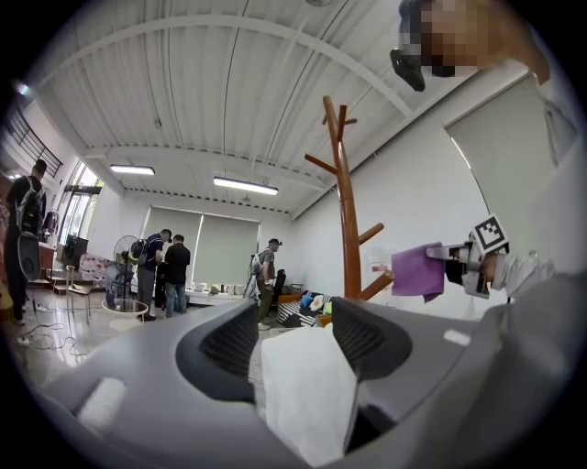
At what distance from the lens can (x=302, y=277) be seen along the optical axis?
11.104ft

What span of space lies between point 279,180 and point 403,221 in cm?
233.5

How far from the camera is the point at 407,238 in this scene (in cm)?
128.2

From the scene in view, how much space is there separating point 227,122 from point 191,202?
283.3cm

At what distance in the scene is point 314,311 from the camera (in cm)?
217.5

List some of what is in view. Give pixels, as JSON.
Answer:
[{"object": "white cloth", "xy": [307, 403]}]

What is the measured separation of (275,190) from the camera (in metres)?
2.44

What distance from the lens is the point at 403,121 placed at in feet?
3.67

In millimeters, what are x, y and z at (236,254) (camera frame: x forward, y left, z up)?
(3647, 1675, -598)

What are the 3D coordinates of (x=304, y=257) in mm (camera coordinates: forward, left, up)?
(3461, -197, -638)

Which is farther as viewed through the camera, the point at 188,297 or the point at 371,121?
the point at 188,297

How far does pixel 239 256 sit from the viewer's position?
12.045ft

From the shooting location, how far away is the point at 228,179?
6.925 ft

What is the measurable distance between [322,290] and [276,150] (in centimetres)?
264.4

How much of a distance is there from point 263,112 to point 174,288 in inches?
120.44

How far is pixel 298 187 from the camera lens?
3016 millimetres

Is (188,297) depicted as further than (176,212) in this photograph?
No

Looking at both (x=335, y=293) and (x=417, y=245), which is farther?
(x=335, y=293)
